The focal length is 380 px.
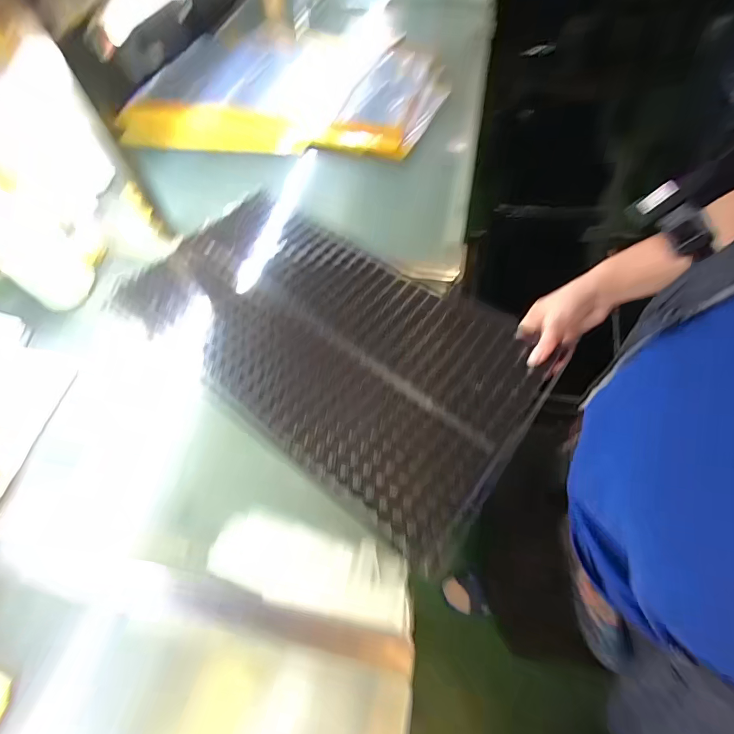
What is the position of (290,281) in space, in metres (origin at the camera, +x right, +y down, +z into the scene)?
(-0.121, -0.136, 0.608)

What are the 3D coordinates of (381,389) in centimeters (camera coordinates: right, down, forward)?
(1.9, 3.0, 50.8)

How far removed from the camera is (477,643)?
1113 mm

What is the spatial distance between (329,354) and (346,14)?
4.664ft

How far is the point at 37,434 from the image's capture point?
0.52 metres

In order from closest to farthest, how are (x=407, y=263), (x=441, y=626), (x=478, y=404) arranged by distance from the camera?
(x=478, y=404), (x=407, y=263), (x=441, y=626)

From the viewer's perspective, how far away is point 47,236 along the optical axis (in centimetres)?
56.9

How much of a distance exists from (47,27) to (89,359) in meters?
0.40

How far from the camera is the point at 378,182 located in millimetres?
859

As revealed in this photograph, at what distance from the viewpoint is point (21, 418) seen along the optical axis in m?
0.52

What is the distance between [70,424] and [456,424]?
535 mm

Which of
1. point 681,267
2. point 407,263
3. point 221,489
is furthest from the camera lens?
point 407,263

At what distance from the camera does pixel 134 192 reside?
24.60 inches

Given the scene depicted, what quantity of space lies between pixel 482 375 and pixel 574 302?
141mm

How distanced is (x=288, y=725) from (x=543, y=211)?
1.84 m

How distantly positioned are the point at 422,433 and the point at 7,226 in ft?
2.06

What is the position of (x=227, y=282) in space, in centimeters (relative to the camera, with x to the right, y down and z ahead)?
(-23.3, -14.2, 63.9)

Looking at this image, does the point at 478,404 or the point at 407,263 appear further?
the point at 407,263

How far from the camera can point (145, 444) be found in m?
0.55

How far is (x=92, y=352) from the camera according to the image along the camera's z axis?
58.0cm

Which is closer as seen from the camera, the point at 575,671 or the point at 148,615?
the point at 148,615

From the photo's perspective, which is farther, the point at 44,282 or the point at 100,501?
the point at 44,282

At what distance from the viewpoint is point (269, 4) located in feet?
3.82
